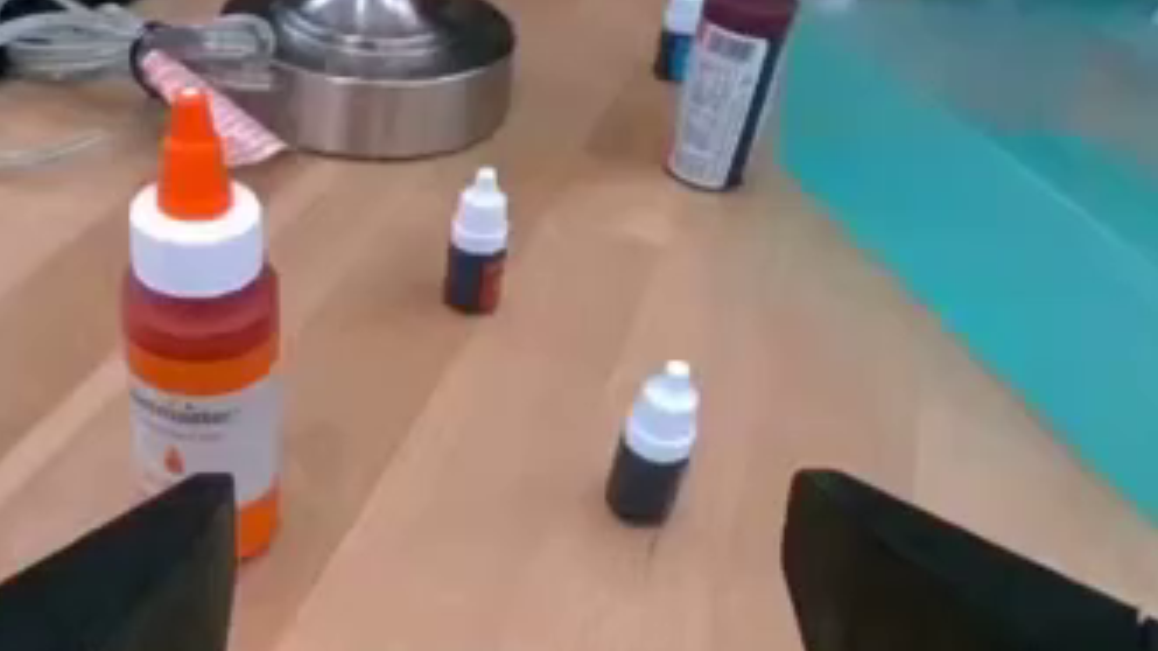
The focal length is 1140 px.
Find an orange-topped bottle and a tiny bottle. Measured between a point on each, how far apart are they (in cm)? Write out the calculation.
Orange-topped bottle: at (204, 281), depth ≈ 23.3 cm
Tiny bottle: at (484, 208), depth ≈ 35.8 cm
Gap across the image ≈ 7.1 cm
Depth gap = 35.8 - 23.3 = 12.5 cm
Straight-line distance = sqrt(gap across the image^2 + depth gap^2) = sqrt(7.1^2 + 12.5^2) = 14.4 cm
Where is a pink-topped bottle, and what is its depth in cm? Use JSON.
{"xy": [746, 19], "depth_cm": 41.2}
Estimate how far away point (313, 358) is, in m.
0.35
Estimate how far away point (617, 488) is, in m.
0.30
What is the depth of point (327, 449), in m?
0.32
